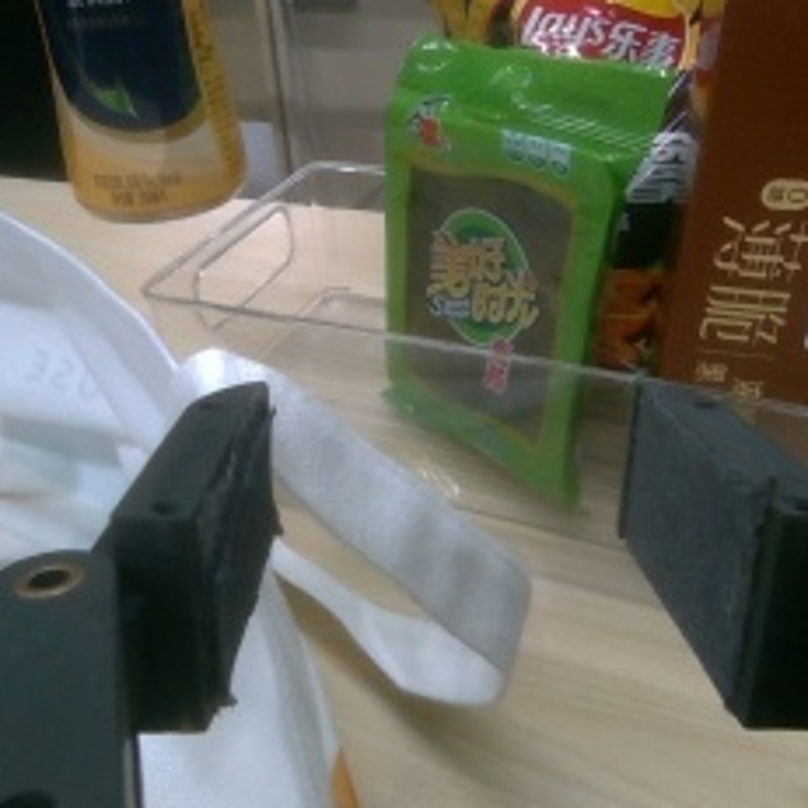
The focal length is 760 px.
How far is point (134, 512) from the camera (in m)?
0.070
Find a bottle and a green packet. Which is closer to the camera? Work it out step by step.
Bottle: pixel (148, 113), depth: about 19.6 cm
Green packet: pixel (522, 127), depth: about 23.8 cm
Depths: 19.6 < 23.8
Closer to the camera: bottle
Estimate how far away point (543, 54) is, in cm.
24.2
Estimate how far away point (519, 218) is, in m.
0.250
